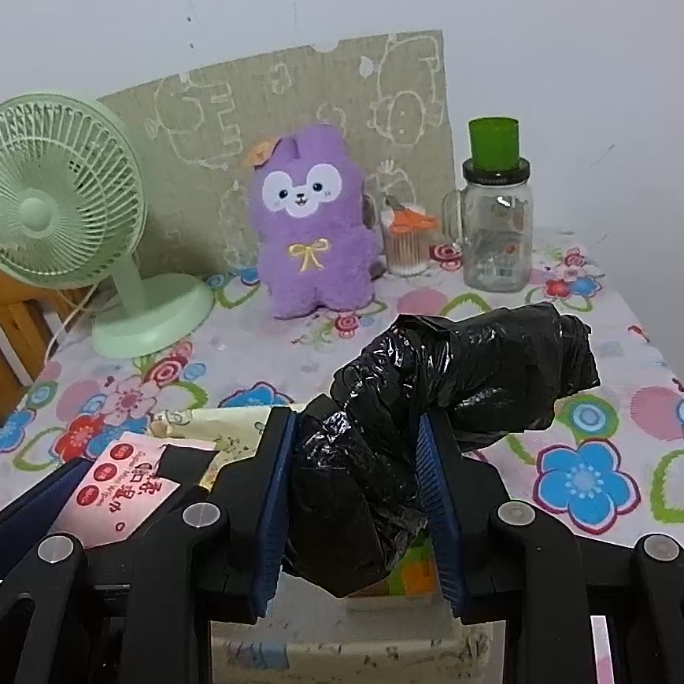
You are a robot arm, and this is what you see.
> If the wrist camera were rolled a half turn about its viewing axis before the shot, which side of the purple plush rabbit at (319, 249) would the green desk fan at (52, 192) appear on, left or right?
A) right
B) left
A) right
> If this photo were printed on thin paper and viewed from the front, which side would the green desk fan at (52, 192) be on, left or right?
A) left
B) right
A) left
